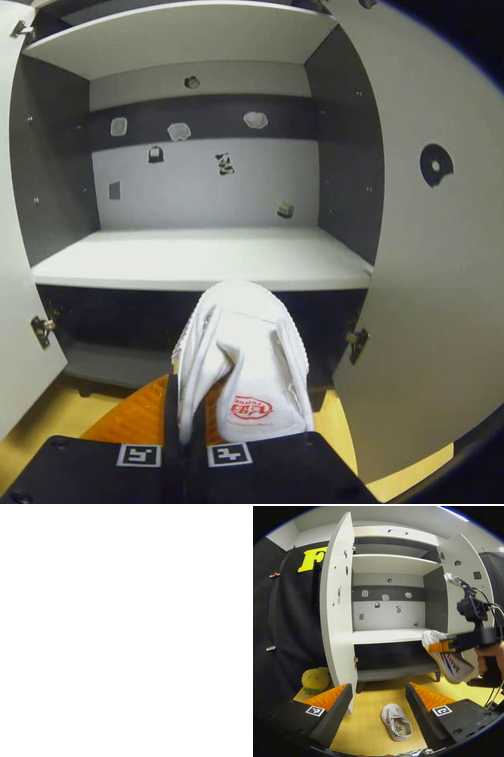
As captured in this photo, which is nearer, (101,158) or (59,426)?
(59,426)

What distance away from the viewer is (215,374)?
0.118 metres

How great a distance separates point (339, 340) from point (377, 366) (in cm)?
12.0

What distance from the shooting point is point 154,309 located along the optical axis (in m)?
0.540

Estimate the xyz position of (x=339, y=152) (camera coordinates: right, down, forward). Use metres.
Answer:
(0.164, -0.192, 0.404)

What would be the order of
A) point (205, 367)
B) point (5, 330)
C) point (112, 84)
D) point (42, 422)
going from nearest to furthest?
point (205, 367), point (5, 330), point (42, 422), point (112, 84)

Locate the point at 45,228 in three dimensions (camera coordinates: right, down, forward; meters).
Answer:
(-0.325, -0.048, 0.313)

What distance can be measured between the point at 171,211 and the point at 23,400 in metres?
0.503

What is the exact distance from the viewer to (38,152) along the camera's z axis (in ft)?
0.901

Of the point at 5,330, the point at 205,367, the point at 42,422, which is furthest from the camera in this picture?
the point at 42,422

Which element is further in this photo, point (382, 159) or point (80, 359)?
point (80, 359)

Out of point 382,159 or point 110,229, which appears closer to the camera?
point 382,159

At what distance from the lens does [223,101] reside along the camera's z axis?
1.485ft

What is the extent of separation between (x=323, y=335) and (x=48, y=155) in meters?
0.615

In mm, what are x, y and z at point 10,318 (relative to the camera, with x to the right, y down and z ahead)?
(-305, 100, 212)

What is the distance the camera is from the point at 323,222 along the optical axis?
0.531 metres

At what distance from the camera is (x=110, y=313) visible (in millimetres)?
500

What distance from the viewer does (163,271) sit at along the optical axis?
0.981 ft

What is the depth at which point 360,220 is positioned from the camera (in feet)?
1.190

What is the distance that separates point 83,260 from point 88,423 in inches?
14.46

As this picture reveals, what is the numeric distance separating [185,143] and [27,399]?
606 mm

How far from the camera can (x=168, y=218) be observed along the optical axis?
1.754 ft

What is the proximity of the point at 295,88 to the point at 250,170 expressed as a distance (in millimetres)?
246
